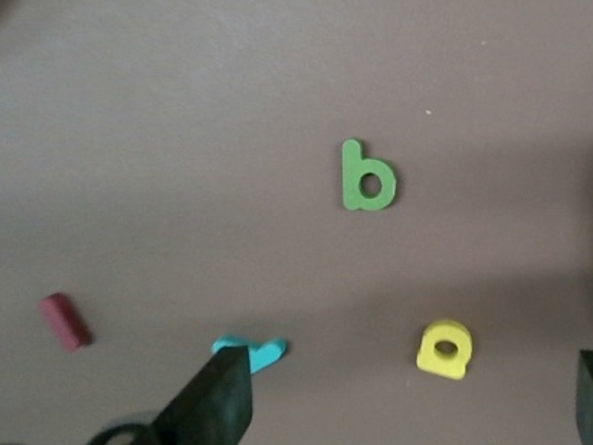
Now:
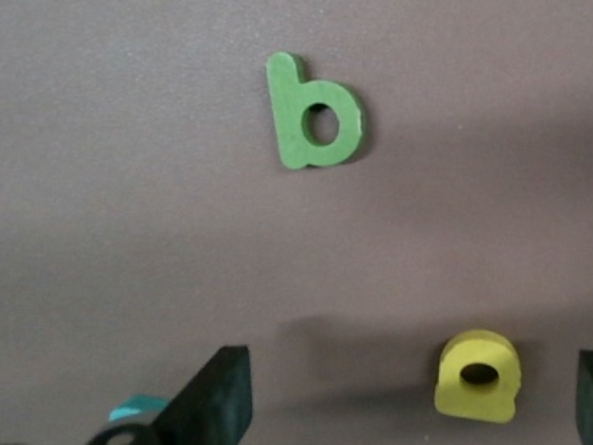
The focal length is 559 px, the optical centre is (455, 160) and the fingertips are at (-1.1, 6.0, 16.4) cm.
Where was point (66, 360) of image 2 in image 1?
[186, 308]
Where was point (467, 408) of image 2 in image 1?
[436, 367]
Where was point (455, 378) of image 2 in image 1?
[431, 348]
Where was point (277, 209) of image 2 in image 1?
[335, 232]
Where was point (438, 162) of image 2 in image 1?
[439, 214]
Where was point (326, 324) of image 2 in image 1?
[353, 305]
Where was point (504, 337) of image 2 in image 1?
[464, 326]
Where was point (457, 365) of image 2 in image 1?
[433, 341]
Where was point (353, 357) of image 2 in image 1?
[367, 327]
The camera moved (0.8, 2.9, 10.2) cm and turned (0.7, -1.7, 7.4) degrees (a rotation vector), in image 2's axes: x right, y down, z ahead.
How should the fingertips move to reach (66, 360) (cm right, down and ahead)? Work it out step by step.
In image 1: (186, 308)
Lens distortion: small
Without the rotation = (186, 308) rotated by (-0.7, 1.7, -7.4) degrees = (227, 345)
Shift in x = 227 - 66 = 161 px
Pixels from centre = 227 - 455 = -228 px
Depth = (focal length * move right - pixels from centre * move ahead) / shift = (559 * 0.8 - (-228) * 10.2) / 161 = (447.2 - (-2325.6)) / 161 = 2772.8 / 161 = 17.2 cm
Right of the camera: about -12.1 cm
Down from the camera: about 6.3 cm
Offset = (right, down, depth) - fingertips = (-12.1, 6.3, 17.2) - (-1.1, 6.0, 16.4) = (-11.0, 0.3, 0.8) cm
Would closing now pinch that exact spot? no
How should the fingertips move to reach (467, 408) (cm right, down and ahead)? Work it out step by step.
In image 1: (436, 367)
Lens distortion: small
Without the rotation = (436, 367) rotated by (-0.7, 1.7, -7.4) degrees = (480, 374)
Shift in y = 374 - 408 = -34 px
Pixels from centre = 374 - 160 = 214 px
Depth = (focal length * move down - pixels from centre * move ahead) / shift = (559 * 2.9 - 214 * 10.2) / (-34) = (1621.1 - 2182.8) / (-34) = -561.7 / (-34) = 16.5 cm
Right of the camera = (x - centre x) * depth / focal length = (467 - 455) * 16.5 / 559 = 0.4 cm
Down from the camera = (y - centre y) * depth / focal length = (408 - 160) * 16.5 / 559 = 7.3 cm
Offset = (right, down, depth) - fingertips = (0.4, 7.3, 16.5) - (-1.1, 6.0, 16.4) = (1.5, 1.3, 0.1) cm
Would closing now pinch that exact spot? maybe
